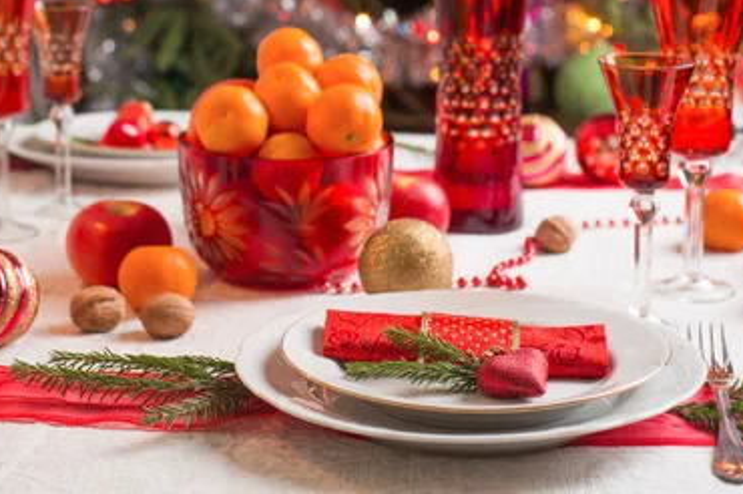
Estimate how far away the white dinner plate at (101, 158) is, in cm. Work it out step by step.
Opposite edges: (10, 142), (178, 174)
Real size ~ 17.6 cm
Size in the image = sqrt((178 - 10)**2 + (174 - 142)**2) = 171 px
Focal length ~ 1430 px
Depth = focal length * real size / size in the image = 1430 * 17.6 / 171 = 147.2 cm
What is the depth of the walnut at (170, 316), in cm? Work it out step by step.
Opposite edges: (138, 315), (195, 315)
Real size ~ 4.1 cm
Size in the image = 195 - 138 = 57 px
Depth = focal length * real size / size in the image = 1430 * 4.1 / 57 = 102.9 cm
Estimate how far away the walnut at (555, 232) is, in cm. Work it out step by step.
Opposite edges: (533, 235), (577, 235)
Real size ~ 3.9 cm
Size in the image = 577 - 533 = 44 px
Depth = focal length * real size / size in the image = 1430 * 3.9 / 44 = 126.8 cm
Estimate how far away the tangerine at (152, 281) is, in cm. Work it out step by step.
Opposite edges: (117, 278), (198, 278)
Real size ~ 6.2 cm
Size in the image = 198 - 117 = 81 px
Depth = focal length * real size / size in the image = 1430 * 6.2 / 81 = 109.5 cm
